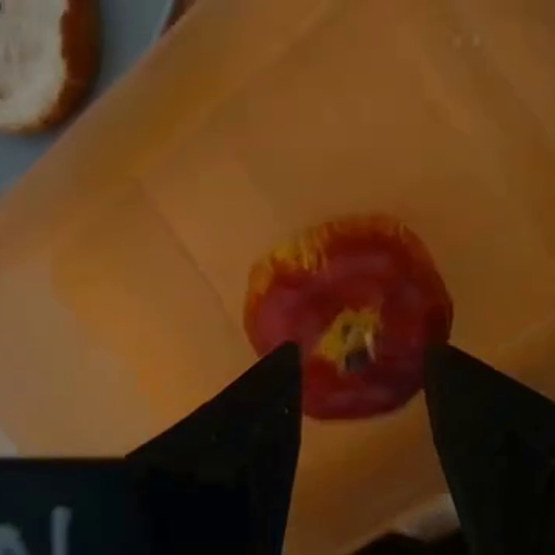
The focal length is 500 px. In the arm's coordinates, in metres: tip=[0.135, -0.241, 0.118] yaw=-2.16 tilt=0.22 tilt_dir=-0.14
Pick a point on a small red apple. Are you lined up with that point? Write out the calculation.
Small red apple: pixel (350, 309)
Spot straight below the gripper: (373, 314)
Gap right in the image ~ -0.007 m
Gap up in the image ~ 0.002 m
Image right, in the arm's axes = (cos(yaw), sin(yaw)) = (cos(-2.16), sin(-2.16)) = (-0.556, -0.831)
Image up, in the arm's axes = (-sin(yaw), cos(yaw)) = (0.831, -0.556)
Move = gap right * image right + gap up * image up = -0.007 * (-0.556, -0.831) + 0.002 * (0.831, -0.556) = (0.006, 0.005) m
Goal = tip + move = (0.135, -0.241) + (0.006, 0.005) = (0.141, -0.236) m
Distance to move = sqrt(0.006**2 + 0.005**2) = 0.008 m
Lined up (within 0.02 m)? 0.008 < 0.02, so yes
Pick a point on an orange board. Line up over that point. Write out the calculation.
Orange board: pixel (524, 201)
Spot straight below the gripper: (373, 314)
Gap right in the image ~ 0.067 m
Gap up in the image ~ 0.039 m
Image right, in the arm's axes = (cos(yaw), sin(yaw)) = (cos(-2.16), sin(-2.16)) = (-0.556, -0.831)
Image up, in the arm's axes = (-sin(yaw), cos(yaw)) = (0.831, -0.556)
Move = gap right * image right + gap up * image up = 0.067 * (-0.556, -0.831) + 0.039 * (0.831, -0.556) = (-0.005, -0.077) m
Goal = tip + move = (0.135, -0.241) + (-0.005, -0.077) = (0.130, -0.318) m
Distance to move = sqrt((-0.005)**2 + (-0.077)**2) = 0.077 m
Lined up before the move (within 0.02 m)? 0.077 >= 0.02, so no
